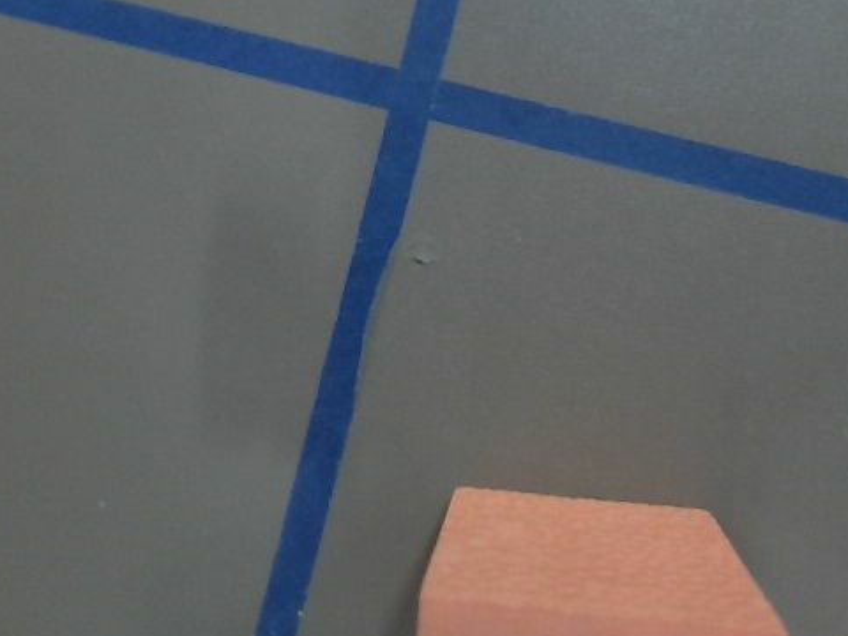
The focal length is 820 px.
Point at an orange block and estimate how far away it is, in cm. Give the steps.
Pixel: (541, 587)
Opposite edges: (424, 582), (753, 582)
Size in pixels = 753 − 424 = 329 px
Actual size ≈ 6.1 cm
Depth = focal length × actual size / size in pixels = 820 × 6.1 / 329 = 15.2 cm
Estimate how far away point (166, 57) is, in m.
0.196
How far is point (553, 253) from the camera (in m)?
0.193
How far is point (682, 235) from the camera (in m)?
0.192
